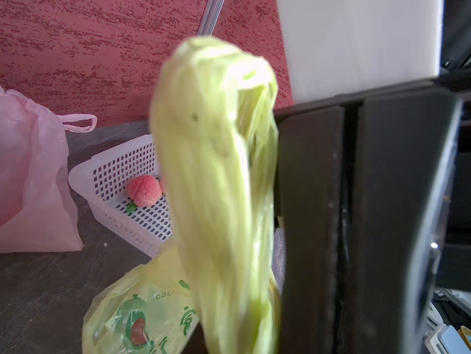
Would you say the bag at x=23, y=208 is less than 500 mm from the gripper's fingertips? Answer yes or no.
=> yes
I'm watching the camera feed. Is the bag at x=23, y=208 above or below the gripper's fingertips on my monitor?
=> above
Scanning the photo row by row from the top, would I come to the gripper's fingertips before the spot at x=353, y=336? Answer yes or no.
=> yes
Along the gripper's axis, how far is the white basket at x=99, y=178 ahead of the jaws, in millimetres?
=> 272
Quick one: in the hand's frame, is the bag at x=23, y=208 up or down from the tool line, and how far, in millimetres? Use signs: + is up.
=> -59
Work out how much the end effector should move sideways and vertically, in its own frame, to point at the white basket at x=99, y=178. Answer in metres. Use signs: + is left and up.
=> [+0.286, -0.080]
